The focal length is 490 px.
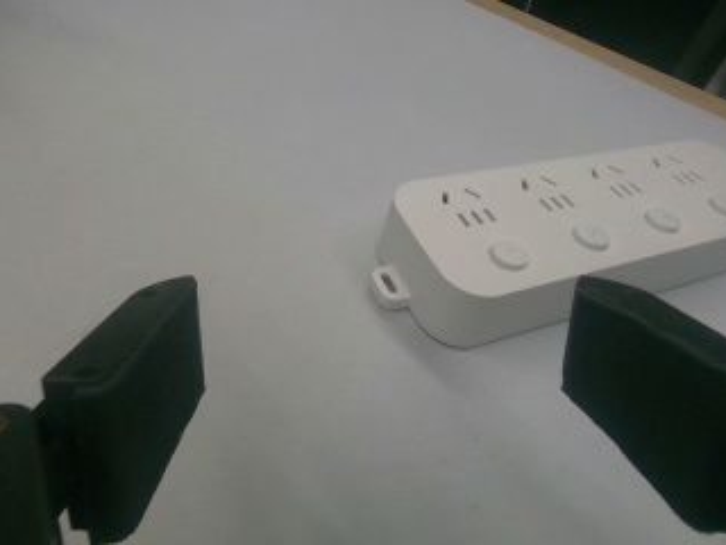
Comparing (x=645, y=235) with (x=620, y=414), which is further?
(x=645, y=235)

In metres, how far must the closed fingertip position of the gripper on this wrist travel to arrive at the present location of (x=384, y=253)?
0.103

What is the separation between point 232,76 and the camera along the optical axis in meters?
0.316

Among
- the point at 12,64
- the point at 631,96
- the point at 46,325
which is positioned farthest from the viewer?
the point at 631,96

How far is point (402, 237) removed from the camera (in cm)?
19.7

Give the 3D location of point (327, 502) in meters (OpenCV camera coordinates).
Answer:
(-0.011, 0.069, 0.148)

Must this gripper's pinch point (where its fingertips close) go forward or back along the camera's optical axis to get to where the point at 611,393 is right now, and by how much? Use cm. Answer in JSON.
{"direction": "back", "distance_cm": 2.6}

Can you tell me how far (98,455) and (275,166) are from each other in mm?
212

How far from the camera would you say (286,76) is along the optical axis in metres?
0.329

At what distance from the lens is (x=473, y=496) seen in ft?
0.519

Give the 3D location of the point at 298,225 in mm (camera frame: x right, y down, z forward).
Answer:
(-31, -22, 229)

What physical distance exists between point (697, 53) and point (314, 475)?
1970 mm

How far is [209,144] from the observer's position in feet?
0.859

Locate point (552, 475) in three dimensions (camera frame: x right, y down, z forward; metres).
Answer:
(0.063, 0.068, 0.168)

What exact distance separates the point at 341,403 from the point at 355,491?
3.0 centimetres

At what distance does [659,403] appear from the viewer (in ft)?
0.257

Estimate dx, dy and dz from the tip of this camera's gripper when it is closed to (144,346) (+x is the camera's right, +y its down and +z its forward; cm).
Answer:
(-3.3, 0.4, -4.2)

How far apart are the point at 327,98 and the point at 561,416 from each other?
23.1cm

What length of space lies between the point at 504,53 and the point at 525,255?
0.291 meters

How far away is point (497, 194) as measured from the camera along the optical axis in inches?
8.56

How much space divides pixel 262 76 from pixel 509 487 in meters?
0.281

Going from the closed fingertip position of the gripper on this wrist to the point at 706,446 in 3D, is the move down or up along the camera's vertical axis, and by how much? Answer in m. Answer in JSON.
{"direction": "down", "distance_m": 0.018}

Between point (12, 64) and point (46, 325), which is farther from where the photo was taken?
point (12, 64)

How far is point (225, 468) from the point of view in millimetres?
149

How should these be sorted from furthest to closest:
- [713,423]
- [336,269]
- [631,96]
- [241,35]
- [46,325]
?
[631,96] → [241,35] → [336,269] → [46,325] → [713,423]

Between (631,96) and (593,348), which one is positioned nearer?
(593,348)

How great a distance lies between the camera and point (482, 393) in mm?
185
